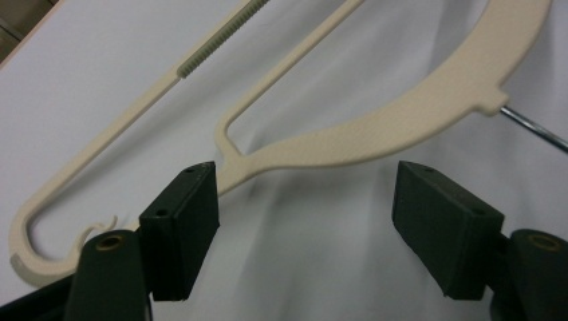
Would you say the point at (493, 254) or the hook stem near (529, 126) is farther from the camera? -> the hook stem near (529, 126)
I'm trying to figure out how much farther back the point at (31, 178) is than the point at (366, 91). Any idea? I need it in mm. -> approximately 58 millimetres
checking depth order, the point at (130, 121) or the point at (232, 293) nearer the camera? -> the point at (232, 293)
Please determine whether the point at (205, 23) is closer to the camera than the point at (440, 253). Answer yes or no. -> no
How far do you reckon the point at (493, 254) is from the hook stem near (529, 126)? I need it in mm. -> approximately 71 millimetres
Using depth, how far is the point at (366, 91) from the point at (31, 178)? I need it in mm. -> approximately 224 millimetres
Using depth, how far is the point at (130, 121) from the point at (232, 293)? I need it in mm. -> approximately 131 millimetres
